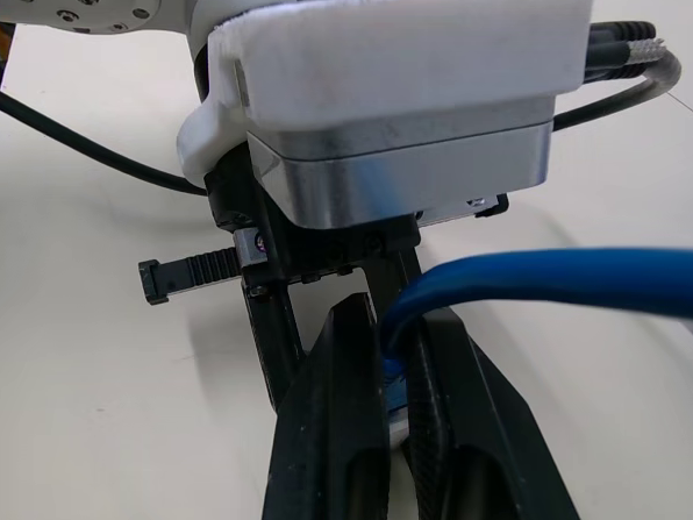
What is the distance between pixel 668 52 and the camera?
0.10m

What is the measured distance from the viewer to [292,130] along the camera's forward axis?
62 millimetres

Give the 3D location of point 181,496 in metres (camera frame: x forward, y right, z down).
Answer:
(0.136, -0.050, 0.072)

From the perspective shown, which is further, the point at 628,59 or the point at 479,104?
the point at 628,59

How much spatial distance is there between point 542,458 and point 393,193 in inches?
1.64

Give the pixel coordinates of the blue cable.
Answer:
(551, 277)

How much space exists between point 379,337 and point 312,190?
28 mm

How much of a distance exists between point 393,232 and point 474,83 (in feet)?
0.17

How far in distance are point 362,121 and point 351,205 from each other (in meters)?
0.01

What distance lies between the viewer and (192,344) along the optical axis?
16.4 cm

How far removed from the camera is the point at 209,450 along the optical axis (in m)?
0.14

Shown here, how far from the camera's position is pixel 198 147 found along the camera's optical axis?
0.11 metres

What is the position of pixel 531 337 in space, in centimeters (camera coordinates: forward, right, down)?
(17.7, 7.1, 3.0)

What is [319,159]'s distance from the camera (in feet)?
0.21

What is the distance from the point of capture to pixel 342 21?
0.06 meters

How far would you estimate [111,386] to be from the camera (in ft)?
0.51

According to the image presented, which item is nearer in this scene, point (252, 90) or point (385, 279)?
point (252, 90)

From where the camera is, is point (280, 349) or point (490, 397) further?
point (280, 349)
